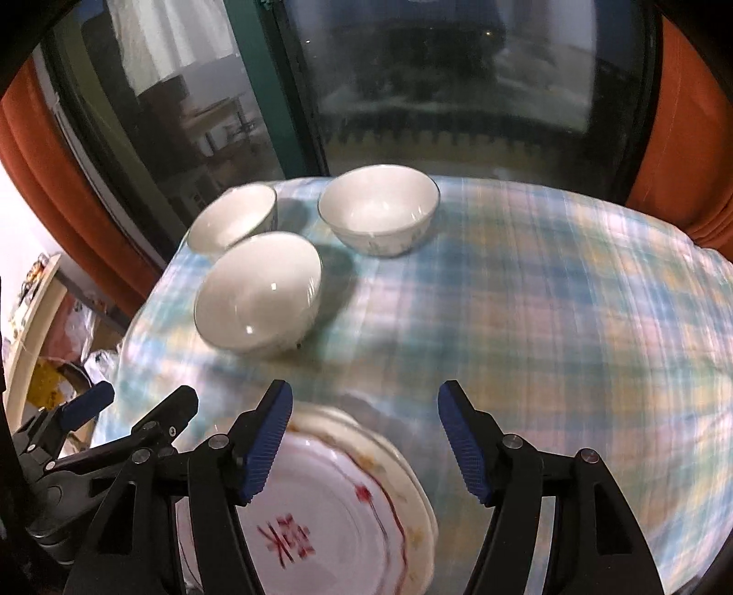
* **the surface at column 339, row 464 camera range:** 6.5 inches.
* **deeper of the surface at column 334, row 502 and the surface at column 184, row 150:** The surface at column 184, row 150.
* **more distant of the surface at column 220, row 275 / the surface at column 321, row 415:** The surface at column 220, row 275.
